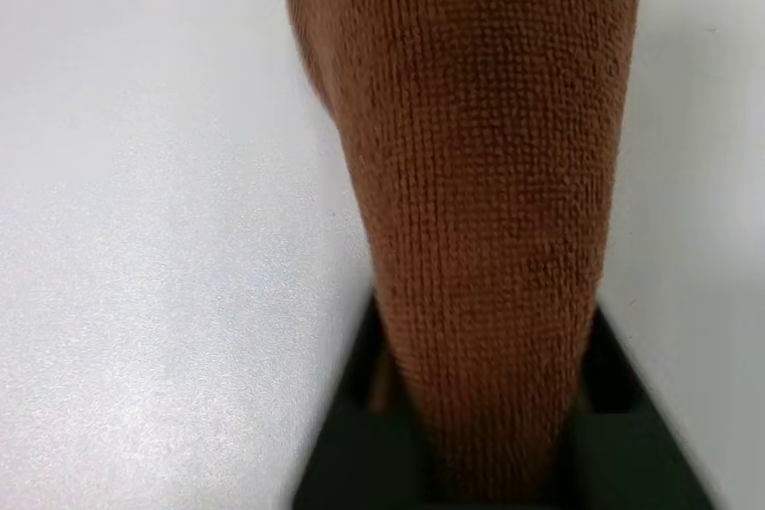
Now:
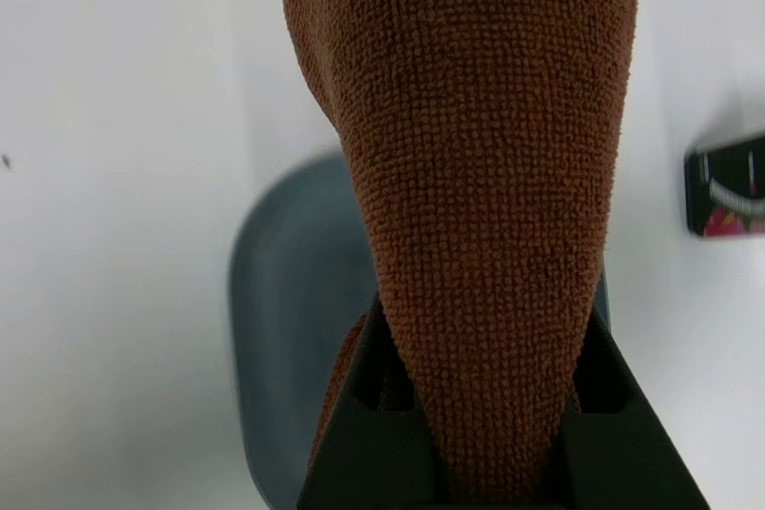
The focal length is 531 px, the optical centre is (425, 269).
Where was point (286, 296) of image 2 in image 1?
out of view
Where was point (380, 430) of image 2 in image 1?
on the gripper
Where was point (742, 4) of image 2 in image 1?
out of view
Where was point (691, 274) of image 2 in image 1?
out of view
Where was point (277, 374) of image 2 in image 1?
out of view
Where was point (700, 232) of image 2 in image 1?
out of view
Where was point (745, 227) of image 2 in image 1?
out of view
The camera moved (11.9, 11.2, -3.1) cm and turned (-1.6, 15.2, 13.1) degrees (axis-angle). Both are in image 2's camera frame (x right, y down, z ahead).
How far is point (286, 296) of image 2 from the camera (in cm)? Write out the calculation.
Same point in image 1: out of view, so can't triangulate
Depth ≈ 19.3 cm
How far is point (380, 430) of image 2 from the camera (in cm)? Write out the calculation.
Same point in image 1: it moves with the camera, so can't triangulate
Depth ≈ 7.2 cm
